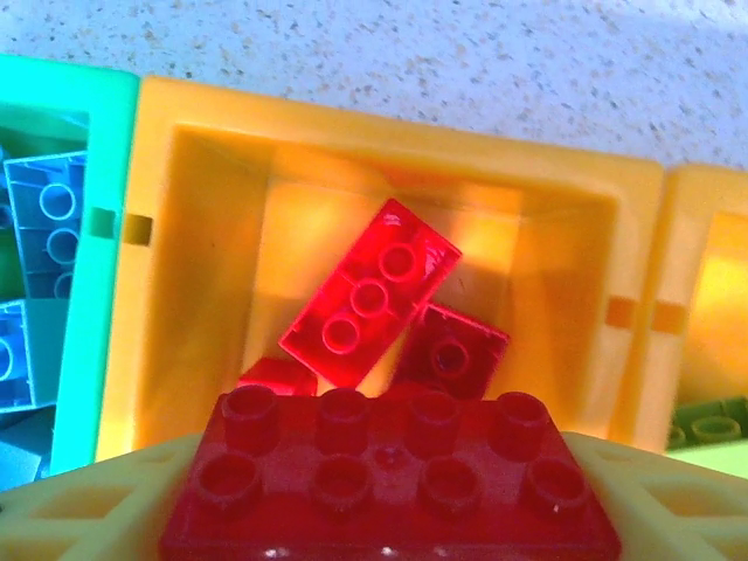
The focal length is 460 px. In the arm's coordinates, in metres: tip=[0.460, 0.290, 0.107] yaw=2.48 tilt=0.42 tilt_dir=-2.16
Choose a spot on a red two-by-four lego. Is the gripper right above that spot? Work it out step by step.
Red two-by-four lego: pixel (392, 484)
Spot straight below the gripper: (382, 455)
Offset right in the image ≈ 0.001 m
Offset up in the image ≈ 0.006 m, after correcting for the viewing angle (in raw pixels, the point is below the landing spot)
Image right, in the arm's axes = (cos(yaw), sin(yaw)) = (cos(2.48), sin(2.48)) = (-0.789, 0.614)
Image up, in the arm's axes = (-sin(yaw), cos(yaw)) = (-0.614, -0.789)
Move = offset right · image right + offset up · image up = 0.001 · (-0.789, 0.614) + 0.006 · (-0.614, -0.789) = (-0.004, -0.004) m
Target = tip + move = (0.460, 0.290) + (-0.004, -0.004) = (0.456, 0.286) m
Length of the move = √((-0.004)² + (-0.004)²) = 0.006 m
Lined up (within 0.02 m)? 0.006 < 0.02, so yes
